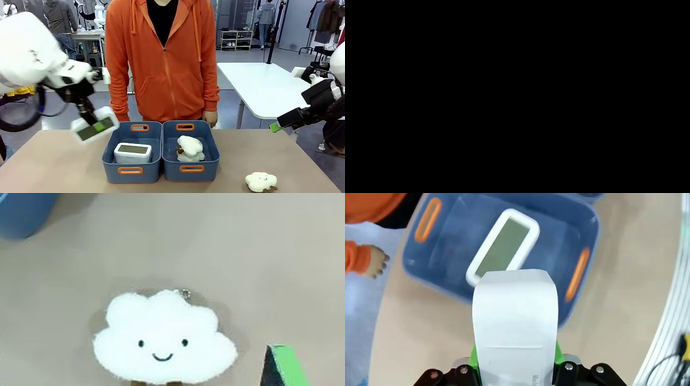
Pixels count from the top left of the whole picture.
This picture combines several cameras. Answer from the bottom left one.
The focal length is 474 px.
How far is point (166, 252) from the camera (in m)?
0.39
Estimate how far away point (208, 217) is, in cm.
39.2
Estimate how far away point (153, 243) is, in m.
0.40
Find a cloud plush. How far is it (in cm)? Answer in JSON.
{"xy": [165, 339], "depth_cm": 33.2}
